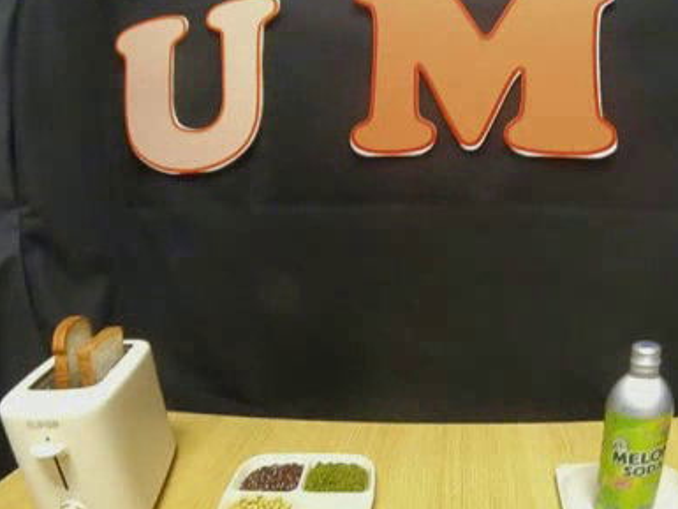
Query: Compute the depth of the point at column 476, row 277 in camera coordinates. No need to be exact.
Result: Approx. 76 cm
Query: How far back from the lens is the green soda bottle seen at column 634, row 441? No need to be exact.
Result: Approx. 41 cm
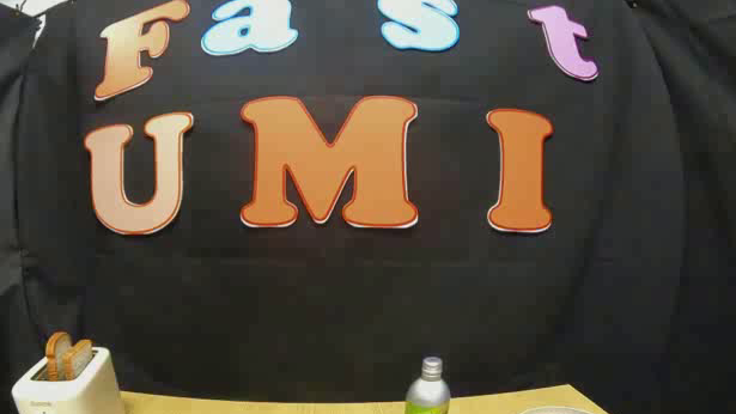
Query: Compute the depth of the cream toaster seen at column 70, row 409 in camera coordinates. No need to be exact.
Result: Approx. 33 cm
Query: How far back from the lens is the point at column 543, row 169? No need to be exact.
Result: Approx. 80 cm
